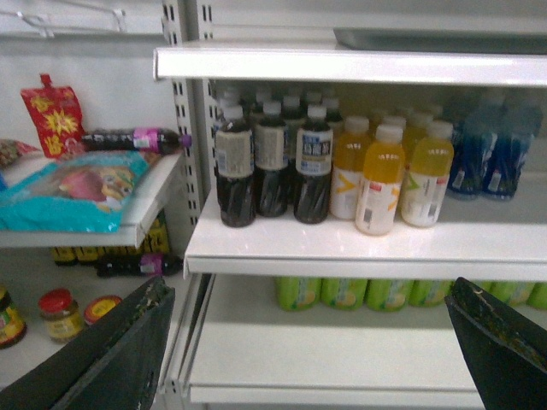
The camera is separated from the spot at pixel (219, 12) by 0.704 metres.
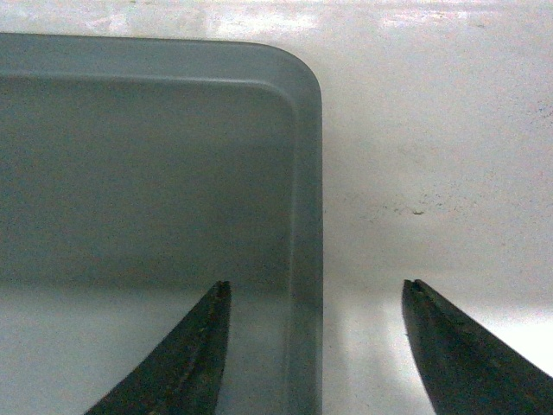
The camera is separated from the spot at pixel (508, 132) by 0.159 metres.
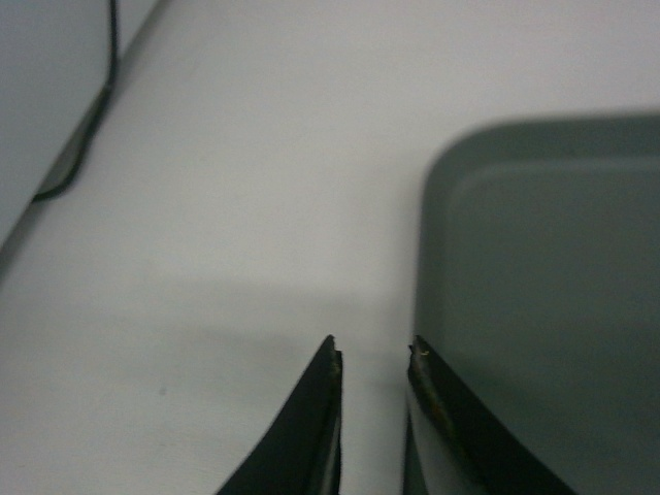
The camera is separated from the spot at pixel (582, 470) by 0.109 metres.
